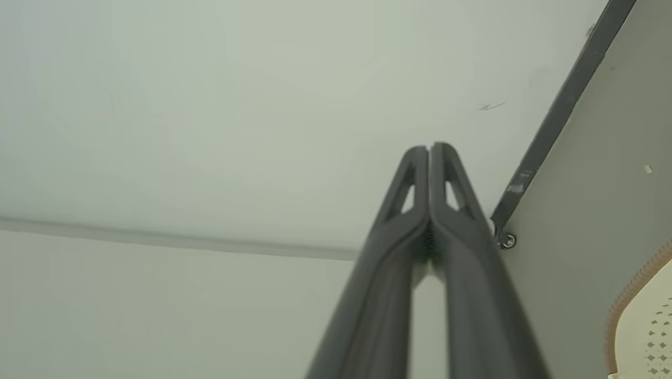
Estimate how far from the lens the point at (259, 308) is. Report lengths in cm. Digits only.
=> 98.3
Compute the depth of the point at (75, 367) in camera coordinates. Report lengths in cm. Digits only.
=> 86.9
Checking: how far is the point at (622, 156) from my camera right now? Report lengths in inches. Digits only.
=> 24.4
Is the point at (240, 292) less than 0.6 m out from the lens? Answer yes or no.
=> no
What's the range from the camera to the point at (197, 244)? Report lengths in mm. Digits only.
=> 1068
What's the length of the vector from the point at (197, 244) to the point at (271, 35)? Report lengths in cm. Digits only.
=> 56.3
